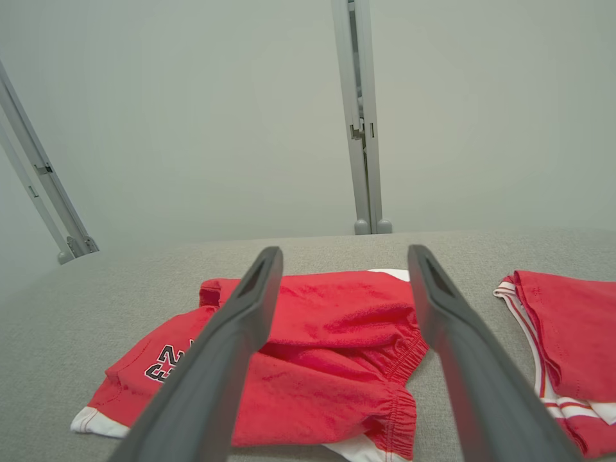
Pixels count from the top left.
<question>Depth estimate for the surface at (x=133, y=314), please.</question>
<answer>Close to 44 cm.</answer>
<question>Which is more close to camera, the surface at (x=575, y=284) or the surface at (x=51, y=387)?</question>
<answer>The surface at (x=575, y=284), by the look of it.</answer>
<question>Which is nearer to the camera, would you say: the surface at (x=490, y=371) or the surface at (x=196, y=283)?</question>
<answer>The surface at (x=490, y=371) sits closer.</answer>
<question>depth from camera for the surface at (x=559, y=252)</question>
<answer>Approximately 41 cm.</answer>
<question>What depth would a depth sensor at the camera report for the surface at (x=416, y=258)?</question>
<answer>I'd say 10 cm.</answer>
